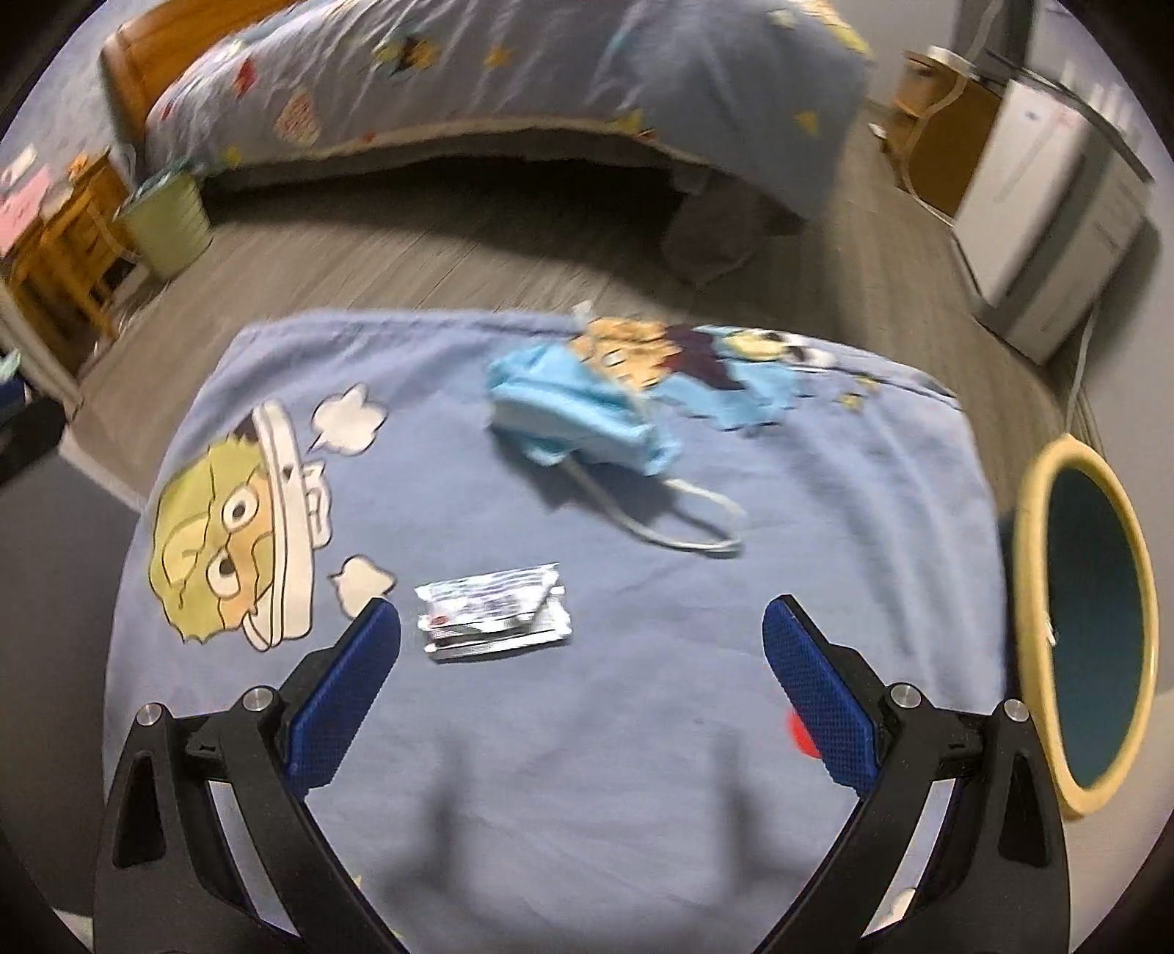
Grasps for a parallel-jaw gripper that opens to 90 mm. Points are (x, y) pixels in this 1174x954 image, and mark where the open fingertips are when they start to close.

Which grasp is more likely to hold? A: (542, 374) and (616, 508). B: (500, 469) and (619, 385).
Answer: B

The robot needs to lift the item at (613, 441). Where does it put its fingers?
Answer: [[577, 513], [704, 436]]

